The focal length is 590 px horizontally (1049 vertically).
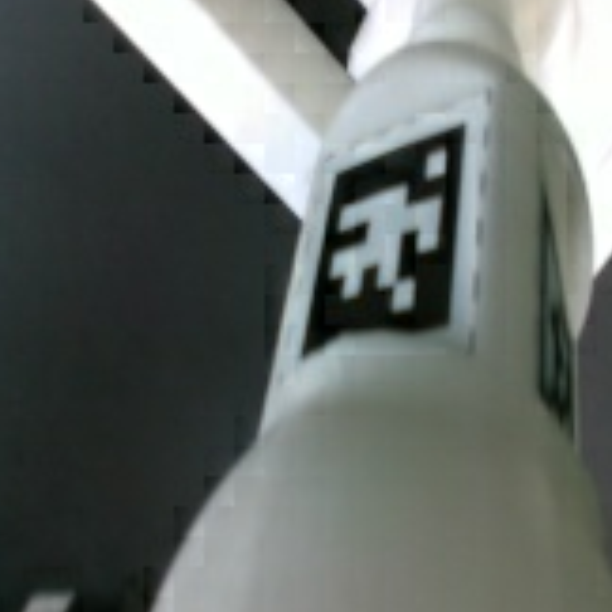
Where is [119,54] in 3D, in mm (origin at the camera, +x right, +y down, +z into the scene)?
(-69, -52, 224)

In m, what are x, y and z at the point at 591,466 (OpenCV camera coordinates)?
(0.129, 0.041, 0.265)

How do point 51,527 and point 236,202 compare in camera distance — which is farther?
point 51,527

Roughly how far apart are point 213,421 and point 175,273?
0.049 metres

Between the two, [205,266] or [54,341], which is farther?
[54,341]

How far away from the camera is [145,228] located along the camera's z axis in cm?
25.3

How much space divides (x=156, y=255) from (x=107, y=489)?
102 mm

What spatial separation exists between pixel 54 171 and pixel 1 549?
18.1 cm

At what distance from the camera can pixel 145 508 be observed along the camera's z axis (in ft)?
1.058

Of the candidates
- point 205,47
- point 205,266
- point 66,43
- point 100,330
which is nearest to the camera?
point 205,47

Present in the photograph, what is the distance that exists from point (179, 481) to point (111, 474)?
0.123 ft

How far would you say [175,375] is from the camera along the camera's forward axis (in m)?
0.280

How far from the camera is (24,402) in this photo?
1.005 feet

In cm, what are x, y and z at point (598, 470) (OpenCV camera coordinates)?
(13.2, 4.2, 26.5)

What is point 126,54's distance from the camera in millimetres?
223

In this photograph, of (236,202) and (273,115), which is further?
(236,202)

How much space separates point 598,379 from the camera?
245 mm

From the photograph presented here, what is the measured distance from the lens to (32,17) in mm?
223

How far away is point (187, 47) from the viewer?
0.187m

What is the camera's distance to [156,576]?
34.9 centimetres

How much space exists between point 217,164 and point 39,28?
2.70 inches

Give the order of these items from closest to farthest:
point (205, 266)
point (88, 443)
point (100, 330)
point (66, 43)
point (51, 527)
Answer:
1. point (66, 43)
2. point (205, 266)
3. point (100, 330)
4. point (88, 443)
5. point (51, 527)

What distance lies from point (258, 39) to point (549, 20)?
0.088 metres
